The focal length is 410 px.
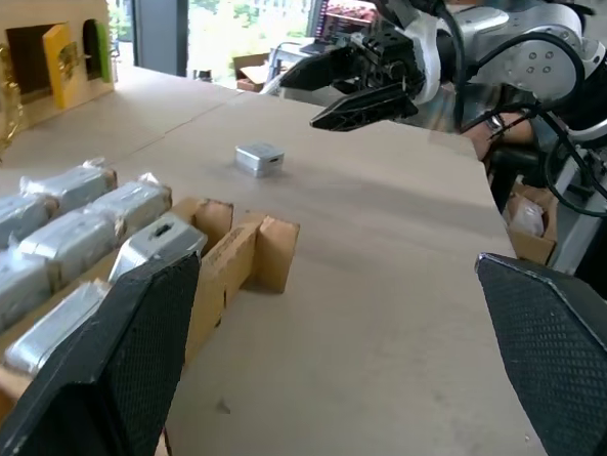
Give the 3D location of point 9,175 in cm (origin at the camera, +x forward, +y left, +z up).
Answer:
(34.7, 25.5, 4.5)

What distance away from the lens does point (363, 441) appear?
0.632ft

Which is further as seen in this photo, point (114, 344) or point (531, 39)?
point (531, 39)

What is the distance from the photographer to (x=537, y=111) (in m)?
0.35

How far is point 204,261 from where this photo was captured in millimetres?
226

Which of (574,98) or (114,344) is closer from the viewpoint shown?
(114,344)

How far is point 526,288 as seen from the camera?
0.269ft

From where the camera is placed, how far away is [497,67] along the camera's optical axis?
33.5 cm

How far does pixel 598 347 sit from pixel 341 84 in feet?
1.19

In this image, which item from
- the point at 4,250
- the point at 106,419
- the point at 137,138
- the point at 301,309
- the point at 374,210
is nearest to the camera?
the point at 106,419

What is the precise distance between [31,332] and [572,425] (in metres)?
0.18

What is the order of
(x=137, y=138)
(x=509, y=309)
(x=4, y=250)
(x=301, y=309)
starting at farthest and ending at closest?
(x=137, y=138) > (x=301, y=309) > (x=4, y=250) > (x=509, y=309)

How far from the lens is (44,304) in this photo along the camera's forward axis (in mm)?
188

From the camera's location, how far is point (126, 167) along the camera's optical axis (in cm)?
39.1

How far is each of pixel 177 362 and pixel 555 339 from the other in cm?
7.3

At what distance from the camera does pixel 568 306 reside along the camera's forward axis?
0.07 m

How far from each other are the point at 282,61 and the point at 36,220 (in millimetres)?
1418

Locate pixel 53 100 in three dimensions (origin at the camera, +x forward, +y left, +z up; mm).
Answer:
(468, 291, 148)

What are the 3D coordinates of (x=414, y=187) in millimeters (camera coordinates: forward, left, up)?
(455, -122, 45)

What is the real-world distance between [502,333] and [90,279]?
19.1 cm

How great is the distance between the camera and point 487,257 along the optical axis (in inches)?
3.92

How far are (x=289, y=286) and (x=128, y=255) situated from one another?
117 millimetres

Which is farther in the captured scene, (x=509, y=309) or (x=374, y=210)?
(x=374, y=210)
